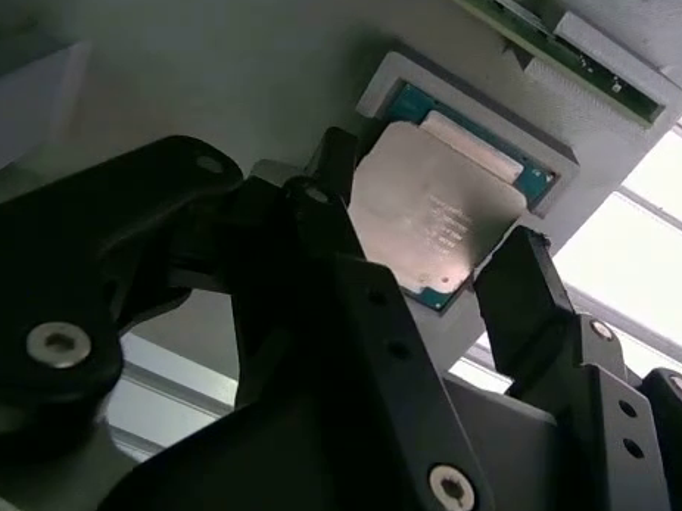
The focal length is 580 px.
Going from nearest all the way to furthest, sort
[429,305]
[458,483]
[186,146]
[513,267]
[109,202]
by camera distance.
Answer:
1. [458,483]
2. [109,202]
3. [186,146]
4. [513,267]
5. [429,305]

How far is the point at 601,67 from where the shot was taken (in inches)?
4.82

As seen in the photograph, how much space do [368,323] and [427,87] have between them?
0.079 metres

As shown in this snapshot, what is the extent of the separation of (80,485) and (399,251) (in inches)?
4.40

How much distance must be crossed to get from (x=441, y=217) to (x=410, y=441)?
9.6 centimetres

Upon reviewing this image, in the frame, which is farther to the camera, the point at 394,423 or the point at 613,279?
the point at 613,279

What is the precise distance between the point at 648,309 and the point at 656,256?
21mm

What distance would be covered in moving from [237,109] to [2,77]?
0.054 m

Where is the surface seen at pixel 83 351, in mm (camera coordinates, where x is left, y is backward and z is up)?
(27, -64, -10)

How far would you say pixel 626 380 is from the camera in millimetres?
104

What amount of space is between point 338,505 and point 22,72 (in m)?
0.123

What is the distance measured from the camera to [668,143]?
0.155 metres

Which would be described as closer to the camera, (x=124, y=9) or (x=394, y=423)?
(x=394, y=423)

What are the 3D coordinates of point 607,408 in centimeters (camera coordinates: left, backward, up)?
(-4.1, -8.7, -2.4)

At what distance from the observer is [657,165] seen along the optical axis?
159 millimetres

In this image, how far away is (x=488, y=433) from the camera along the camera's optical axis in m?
0.080

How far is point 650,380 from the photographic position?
0.108m

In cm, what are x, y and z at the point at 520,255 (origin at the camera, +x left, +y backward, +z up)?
(-4.4, -14.0, 0.0)

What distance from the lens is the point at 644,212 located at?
167 millimetres

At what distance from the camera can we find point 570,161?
0.473 feet

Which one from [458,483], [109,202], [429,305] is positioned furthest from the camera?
[429,305]

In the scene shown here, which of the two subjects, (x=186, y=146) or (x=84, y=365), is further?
(x=186, y=146)

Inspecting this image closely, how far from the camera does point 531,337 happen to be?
0.406ft
